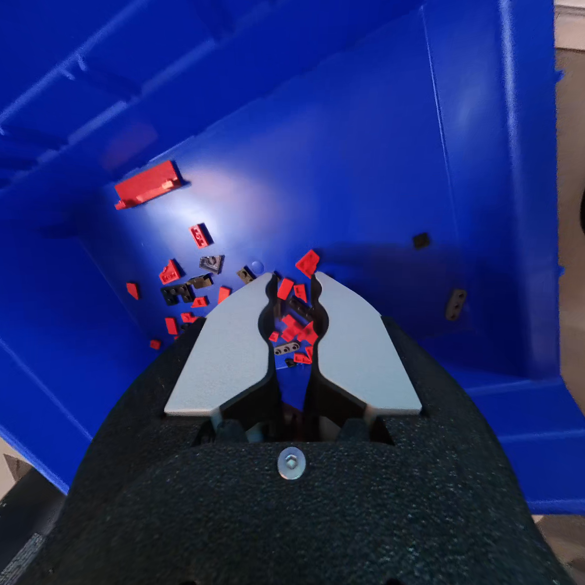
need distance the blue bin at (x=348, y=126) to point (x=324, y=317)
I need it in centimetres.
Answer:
roughly 11.3 centimetres
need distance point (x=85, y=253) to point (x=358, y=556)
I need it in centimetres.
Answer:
roughly 24.9 centimetres
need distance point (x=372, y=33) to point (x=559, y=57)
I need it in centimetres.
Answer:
roughly 9.2 centimetres
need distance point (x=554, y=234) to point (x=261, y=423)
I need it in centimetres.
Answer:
roughly 18.7 centimetres
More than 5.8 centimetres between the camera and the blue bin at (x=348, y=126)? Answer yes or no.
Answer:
yes
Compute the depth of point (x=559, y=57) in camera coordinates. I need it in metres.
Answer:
roughly 0.120 metres
